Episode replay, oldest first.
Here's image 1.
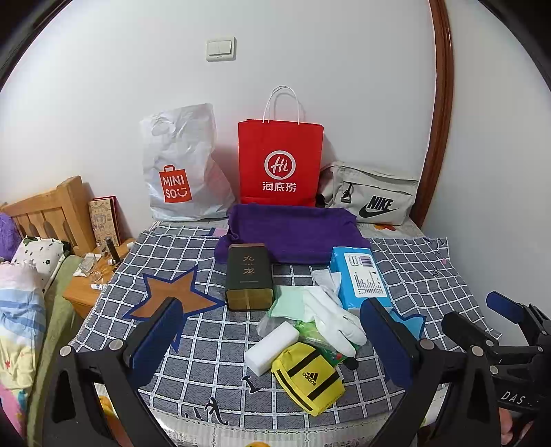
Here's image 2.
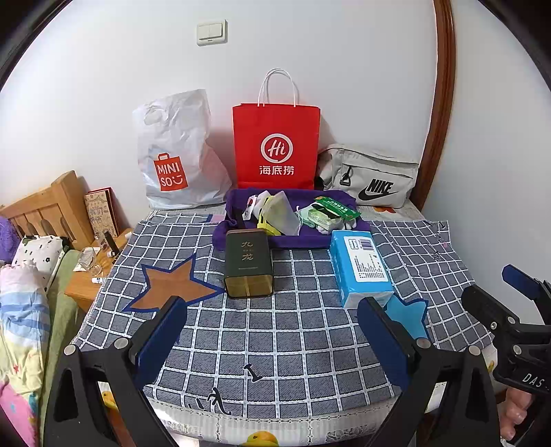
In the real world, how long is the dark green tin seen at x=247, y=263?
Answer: 13.0 cm
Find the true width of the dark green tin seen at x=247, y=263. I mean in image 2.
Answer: 7.9 cm
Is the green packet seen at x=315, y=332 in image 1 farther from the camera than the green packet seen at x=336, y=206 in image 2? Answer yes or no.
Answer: no
